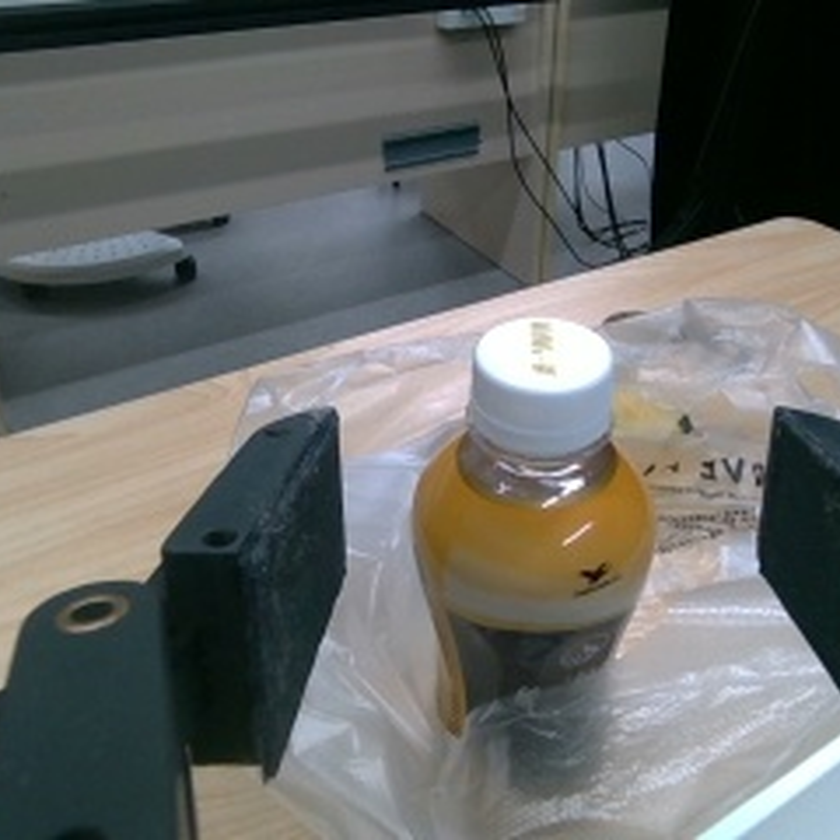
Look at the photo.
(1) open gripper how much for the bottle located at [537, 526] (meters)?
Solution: Just about 0.055 meters.
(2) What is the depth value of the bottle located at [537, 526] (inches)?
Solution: Roughly 6.4 inches.
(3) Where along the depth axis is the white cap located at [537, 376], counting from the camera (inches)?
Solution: The white cap located at [537, 376] sits about 6.0 inches away.
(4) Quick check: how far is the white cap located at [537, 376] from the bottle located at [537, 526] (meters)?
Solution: Roughly 0.033 meters.
